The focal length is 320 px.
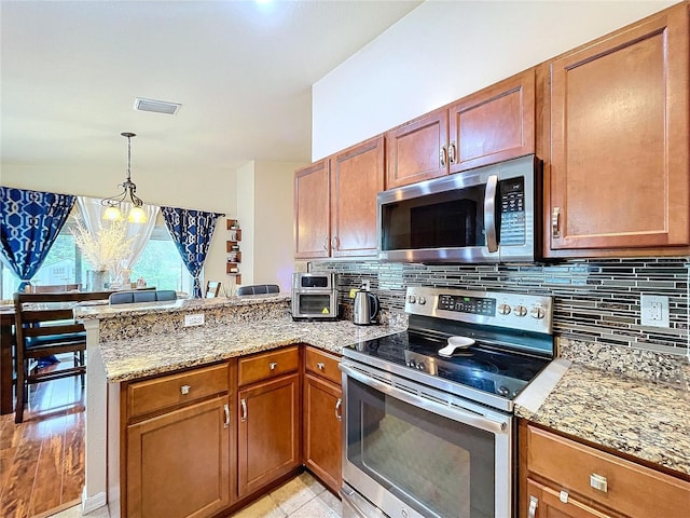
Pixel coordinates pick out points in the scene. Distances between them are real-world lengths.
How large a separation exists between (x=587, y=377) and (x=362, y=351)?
90 centimetres

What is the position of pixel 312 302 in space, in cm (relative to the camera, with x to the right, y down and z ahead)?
(-24, 32, 240)

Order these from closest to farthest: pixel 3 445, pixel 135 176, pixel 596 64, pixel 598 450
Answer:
pixel 598 450, pixel 596 64, pixel 3 445, pixel 135 176

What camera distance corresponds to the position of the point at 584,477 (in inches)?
35.4

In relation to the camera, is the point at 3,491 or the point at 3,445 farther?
the point at 3,445

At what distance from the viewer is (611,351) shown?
1.31 metres

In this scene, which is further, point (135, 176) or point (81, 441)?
point (135, 176)

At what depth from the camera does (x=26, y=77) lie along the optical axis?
7.43ft

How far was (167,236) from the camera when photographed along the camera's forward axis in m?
5.11

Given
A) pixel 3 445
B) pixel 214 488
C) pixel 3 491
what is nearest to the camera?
pixel 214 488

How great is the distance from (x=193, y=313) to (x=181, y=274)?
3.54 meters

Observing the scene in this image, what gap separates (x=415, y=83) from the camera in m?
1.98

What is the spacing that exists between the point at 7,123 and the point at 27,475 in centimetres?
291

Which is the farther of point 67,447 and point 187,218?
point 187,218

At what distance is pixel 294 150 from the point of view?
4.44m

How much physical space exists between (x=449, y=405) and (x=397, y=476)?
0.48 m

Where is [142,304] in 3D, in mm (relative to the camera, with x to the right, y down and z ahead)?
(-1332, 302, 2139)

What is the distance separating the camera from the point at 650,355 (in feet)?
4.04

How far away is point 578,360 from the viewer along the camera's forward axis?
1.40 metres

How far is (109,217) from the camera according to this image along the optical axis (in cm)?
366

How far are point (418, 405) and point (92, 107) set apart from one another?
3412 millimetres

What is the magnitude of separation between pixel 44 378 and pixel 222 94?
288 centimetres

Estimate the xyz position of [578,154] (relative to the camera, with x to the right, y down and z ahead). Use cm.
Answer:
(83, -37, 115)
